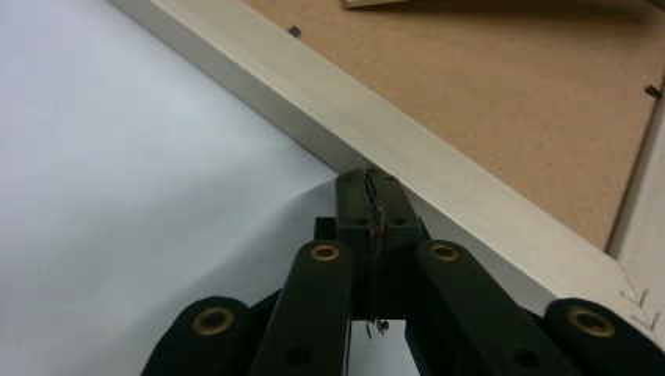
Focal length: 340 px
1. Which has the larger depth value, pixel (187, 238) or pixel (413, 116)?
Probably pixel (413, 116).
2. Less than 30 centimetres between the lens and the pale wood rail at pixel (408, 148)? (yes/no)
Yes.
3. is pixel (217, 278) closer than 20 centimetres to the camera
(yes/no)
Yes.
